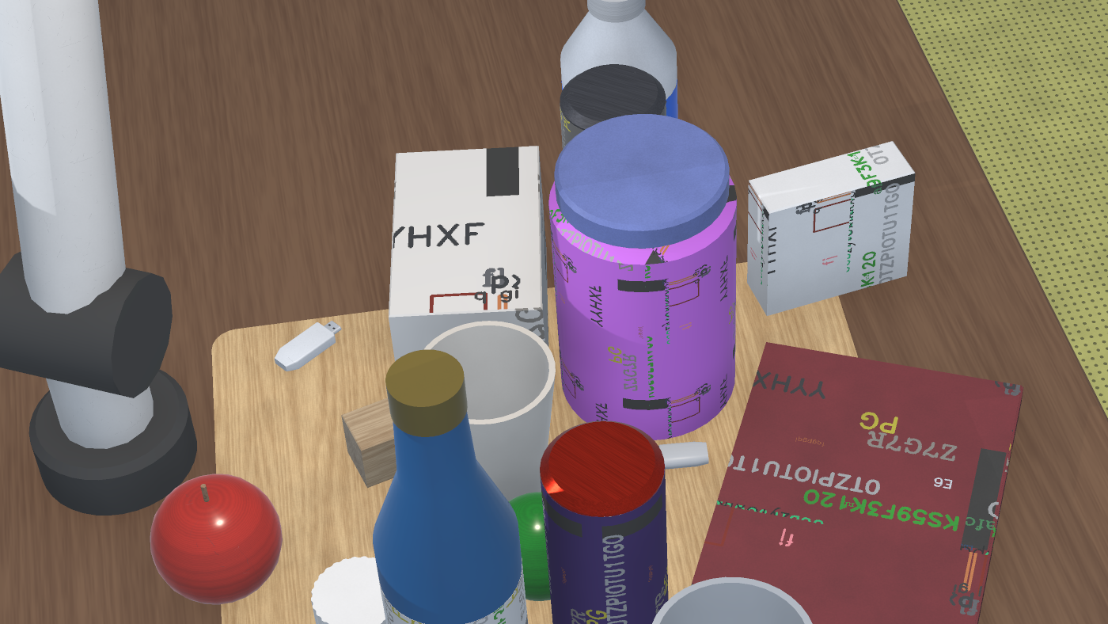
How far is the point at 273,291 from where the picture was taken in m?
1.227

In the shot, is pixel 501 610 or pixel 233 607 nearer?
pixel 501 610

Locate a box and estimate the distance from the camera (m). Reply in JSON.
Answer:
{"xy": [829, 227], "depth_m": 1.162}

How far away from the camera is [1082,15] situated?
9.062 feet

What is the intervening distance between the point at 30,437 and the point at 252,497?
0.446ft

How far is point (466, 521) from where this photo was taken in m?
0.891

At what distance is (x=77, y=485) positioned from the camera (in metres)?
1.101

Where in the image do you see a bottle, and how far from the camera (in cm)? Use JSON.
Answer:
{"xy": [443, 509], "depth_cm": 88.5}

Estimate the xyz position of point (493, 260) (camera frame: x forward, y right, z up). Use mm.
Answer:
(1125, -30, 26)

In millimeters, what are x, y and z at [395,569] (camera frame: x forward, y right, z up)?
(906, -64, -104)

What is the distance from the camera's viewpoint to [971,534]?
3.498ft

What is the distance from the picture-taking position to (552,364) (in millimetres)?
1062

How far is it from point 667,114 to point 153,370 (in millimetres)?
304

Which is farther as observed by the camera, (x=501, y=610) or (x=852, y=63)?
(x=852, y=63)

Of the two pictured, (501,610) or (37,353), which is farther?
(37,353)

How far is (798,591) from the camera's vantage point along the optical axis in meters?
1.048

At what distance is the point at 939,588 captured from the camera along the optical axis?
41.14 inches

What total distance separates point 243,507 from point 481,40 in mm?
425

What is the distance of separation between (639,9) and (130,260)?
32.2cm
